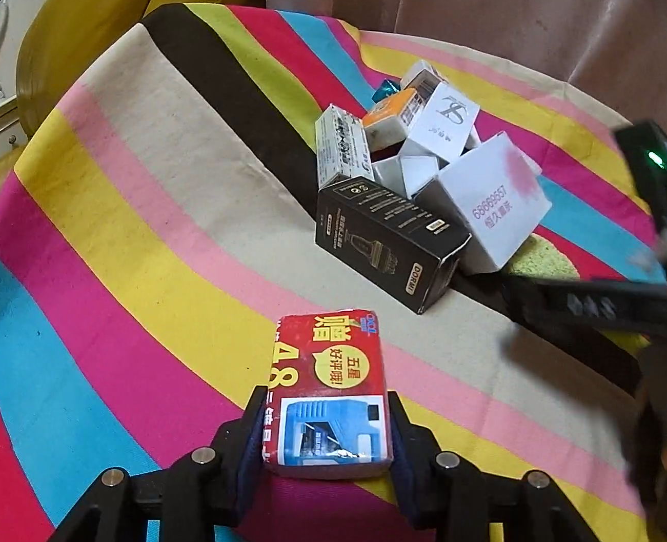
Input: Does the gap between the lens and the surface at 255,468 exceed 0.04 m? Answer yes or no.
Output: yes
Input: Does the gap between the lens and the surface at 94,225 exceed 0.1 m? Answer yes or no.
Output: yes
Input: Does the gap between the lens and the surface at 85,380 exceed 0.05 m? Answer yes or no.
Output: yes
Input: Does the gap between the lens and the surface at 346,320 exceed 0.2 m? Answer yes or no.
Output: no
Input: Does the gap between the lens and the surface at 480,117 exceed 0.6 m? Answer yes or no.
Output: no
Input: Does the gap between the lens and the surface at 391,106 exceed 0.4 m? Answer yes or no.
Output: no
Input: What distance is the surface at 535,224 from the camera at?
Output: 0.190 m
